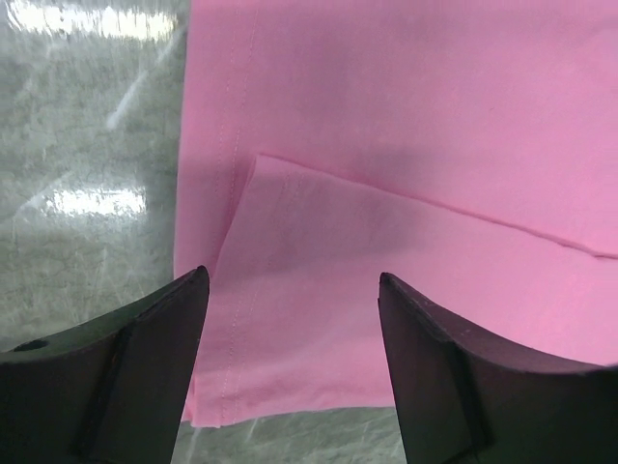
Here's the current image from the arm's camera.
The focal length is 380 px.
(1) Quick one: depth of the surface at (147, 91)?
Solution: about 5.3 in
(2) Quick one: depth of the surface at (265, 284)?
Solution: about 6.8 in
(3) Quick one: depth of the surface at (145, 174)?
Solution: about 5.8 in
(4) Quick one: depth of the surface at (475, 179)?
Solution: about 7.1 in
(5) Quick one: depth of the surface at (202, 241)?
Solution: about 6.4 in
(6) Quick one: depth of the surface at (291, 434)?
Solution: about 8.9 in
